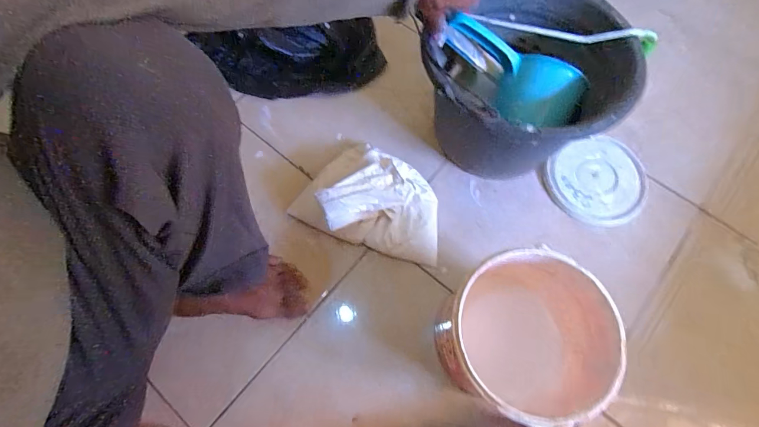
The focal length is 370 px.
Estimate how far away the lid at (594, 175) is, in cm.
64.9
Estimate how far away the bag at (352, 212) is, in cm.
60.4
